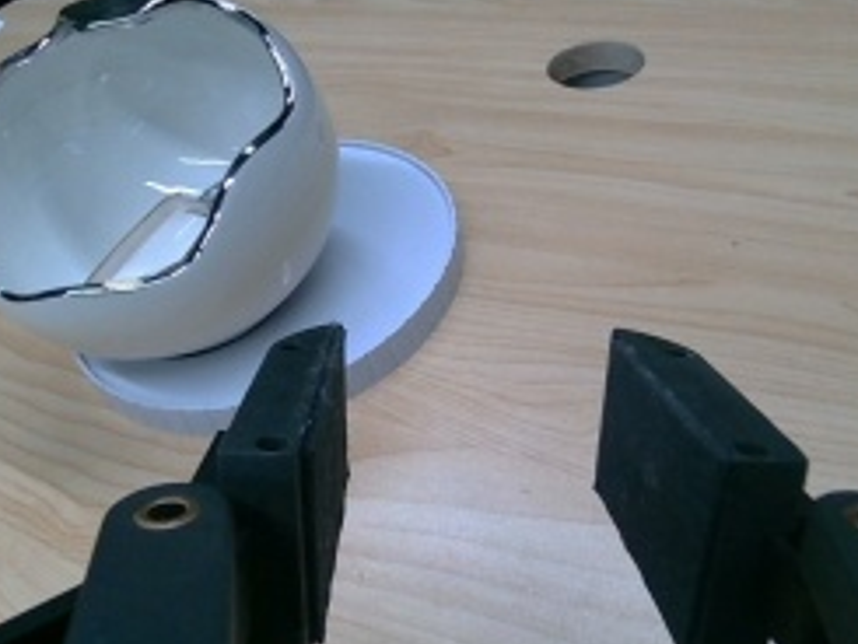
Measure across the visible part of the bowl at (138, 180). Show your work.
Actual span ≈ 13.4 cm
Edges: (31, 46), (264, 317)
Span in the image = √((264 − 31)² + (317 − 46)²) = 357 px
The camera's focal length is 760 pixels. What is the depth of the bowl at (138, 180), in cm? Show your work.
Depth = focal length × actual span ÷ span in the image = 760 × 13.4 ÷ 357 = 28.5 cm
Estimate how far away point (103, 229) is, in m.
0.313
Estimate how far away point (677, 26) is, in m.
0.409
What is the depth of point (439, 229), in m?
0.308
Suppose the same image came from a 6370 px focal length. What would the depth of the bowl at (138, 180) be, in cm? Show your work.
Depth = focal length × actual span ÷ span in the image = 6370 × 13.4 ÷ 357 = 239.1 cm
